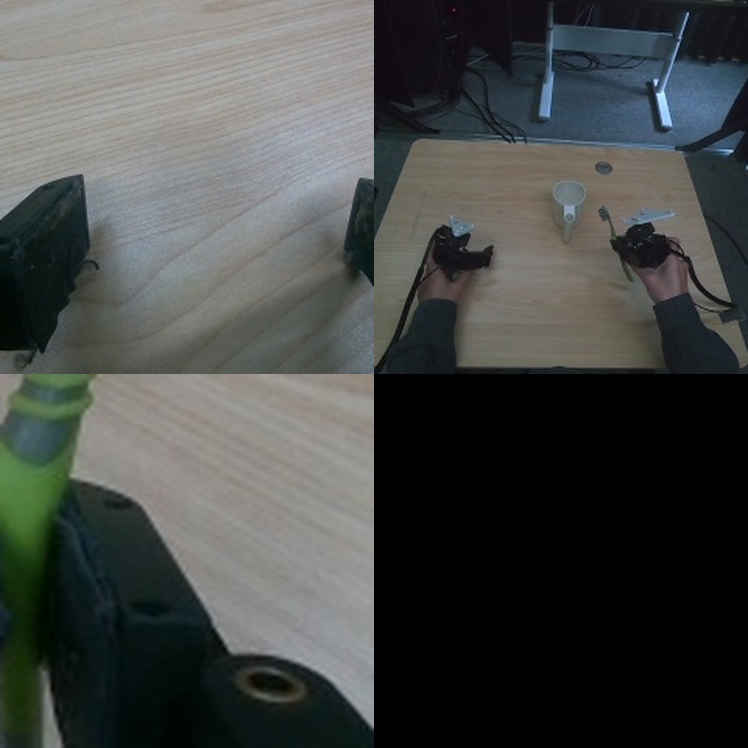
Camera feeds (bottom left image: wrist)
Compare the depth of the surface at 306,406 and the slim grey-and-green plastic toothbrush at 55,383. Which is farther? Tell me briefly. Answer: My answer is the surface at 306,406.
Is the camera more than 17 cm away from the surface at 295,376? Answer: Yes.
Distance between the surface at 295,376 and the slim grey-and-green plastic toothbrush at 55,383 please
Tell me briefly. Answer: roughly 15.6 cm
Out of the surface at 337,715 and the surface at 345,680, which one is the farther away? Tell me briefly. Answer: The surface at 345,680 lies farther out.
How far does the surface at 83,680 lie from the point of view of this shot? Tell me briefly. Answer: Around 8.7 cm.
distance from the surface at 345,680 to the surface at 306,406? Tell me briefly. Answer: Roughly 7.2 cm.
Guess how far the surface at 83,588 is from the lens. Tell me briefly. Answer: Roughly 8.8 cm.
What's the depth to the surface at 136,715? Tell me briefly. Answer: The depth is 8.0 cm.
